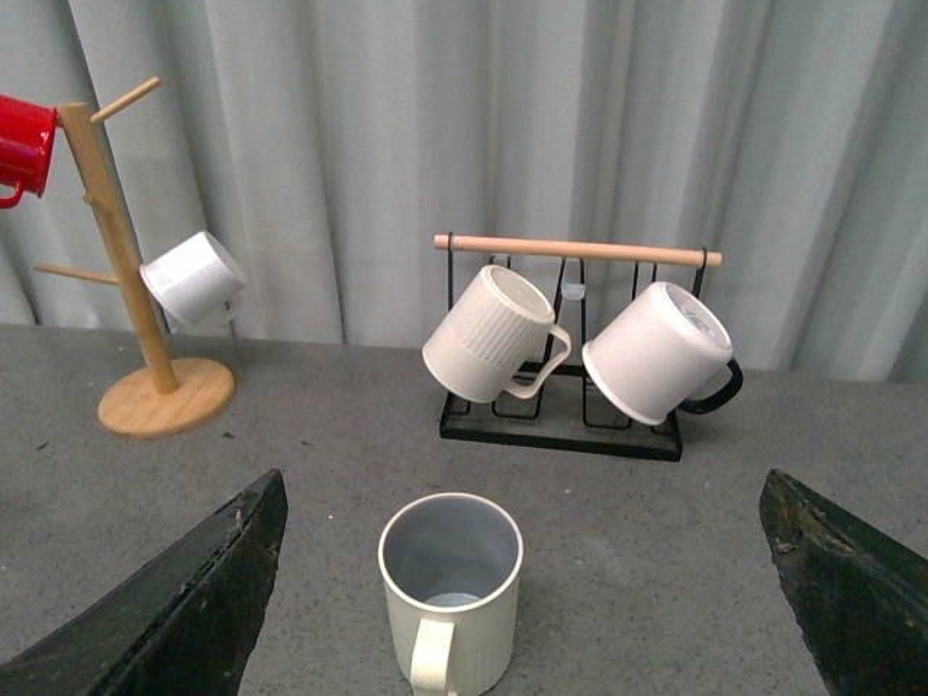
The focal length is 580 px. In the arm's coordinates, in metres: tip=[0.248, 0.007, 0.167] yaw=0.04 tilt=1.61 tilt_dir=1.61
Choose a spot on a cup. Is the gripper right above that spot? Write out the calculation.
Cup: at (450, 587)
Where the gripper would land: below the image
Gap right in the image ≈ -0.027 m
Gap up in the image ≈ 0.202 m
Image right, in the arm's axes = (cos(yaw), sin(yaw)) = (cos(0.04), sin(0.04)) = (0.999, 0.040)
Image up, in the arm's axes = (-sin(yaw), cos(yaw)) = (-0.040, 0.999)
Move = gap right × image right + gap up × image up = -0.027 × (0.999, 0.040) + 0.202 × (-0.040, 0.999) = (-0.035, 0.201) m
Target = tip + move = (0.248, 0.007) + (-0.035, 0.201) = (0.213, 0.208) m
Length of the move = √((-0.035)² + 0.201²) = 0.204 m
Lined up (within 0.02 m)? 0.204 ≥ 0.02, so no
